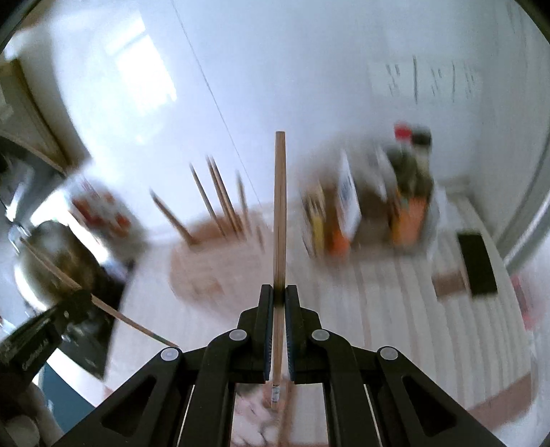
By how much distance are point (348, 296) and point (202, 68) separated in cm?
45.9

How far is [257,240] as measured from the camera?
0.244 meters

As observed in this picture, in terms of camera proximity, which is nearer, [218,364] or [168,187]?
[218,364]

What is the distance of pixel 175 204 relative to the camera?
1.691ft

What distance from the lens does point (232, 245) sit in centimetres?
25.0

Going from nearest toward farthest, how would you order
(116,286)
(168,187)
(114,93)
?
1. (114,93)
2. (168,187)
3. (116,286)

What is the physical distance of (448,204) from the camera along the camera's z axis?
412 millimetres

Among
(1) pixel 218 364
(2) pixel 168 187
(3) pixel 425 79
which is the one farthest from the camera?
(2) pixel 168 187

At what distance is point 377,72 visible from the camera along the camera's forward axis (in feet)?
0.875

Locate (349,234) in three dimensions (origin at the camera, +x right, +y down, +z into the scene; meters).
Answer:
(0.110, 0.016, 0.319)

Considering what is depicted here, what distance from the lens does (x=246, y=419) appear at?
0.255m

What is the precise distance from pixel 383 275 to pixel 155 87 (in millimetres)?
536

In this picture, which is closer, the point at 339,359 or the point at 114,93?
the point at 339,359

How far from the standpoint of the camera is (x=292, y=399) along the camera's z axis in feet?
0.874

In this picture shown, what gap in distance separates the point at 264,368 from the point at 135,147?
486 millimetres

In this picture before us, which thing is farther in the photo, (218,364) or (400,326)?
(400,326)

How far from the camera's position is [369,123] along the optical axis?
0.342 metres

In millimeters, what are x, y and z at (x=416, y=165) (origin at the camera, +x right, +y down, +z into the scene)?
(208, -88, 272)

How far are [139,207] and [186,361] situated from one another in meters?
0.579

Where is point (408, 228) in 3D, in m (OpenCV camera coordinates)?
(0.222, 0.006, 0.322)

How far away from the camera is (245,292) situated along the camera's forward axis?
0.716ft

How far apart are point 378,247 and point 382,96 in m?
0.271

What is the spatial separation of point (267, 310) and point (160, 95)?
397 millimetres
